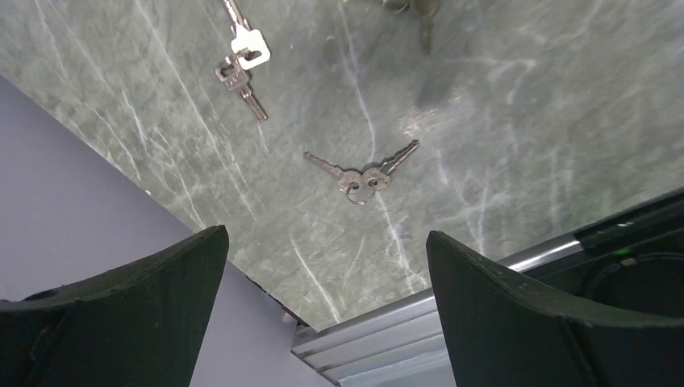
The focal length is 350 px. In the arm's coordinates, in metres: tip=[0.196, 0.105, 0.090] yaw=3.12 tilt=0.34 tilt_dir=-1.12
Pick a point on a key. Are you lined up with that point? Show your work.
Key: at (376, 176)
Where the gripper would land: (354, 148)
Offset right in the picture: about 0.015 m
Offset up in the picture: about -0.018 m
Picture right, in the arm's axes = (cos(yaw), sin(yaw)) = (cos(3.12), sin(3.12)) = (-1.000, 0.022)
Picture up, in the arm's axes = (-sin(yaw), cos(yaw)) = (-0.022, -1.000)
Move = offset right * picture right + offset up * picture up = 0.015 * (-1.000, 0.022) + (-0.018) * (-0.022, -1.000) = (-0.015, 0.018) m
Target = tip + move = (0.196, 0.105) + (-0.015, 0.018) = (0.181, 0.123) m
Distance to move = sqrt((-0.015)^2 + 0.018^2) = 0.023 m
Lined up (within 0.02 m)? 0.023 >= 0.02, so no
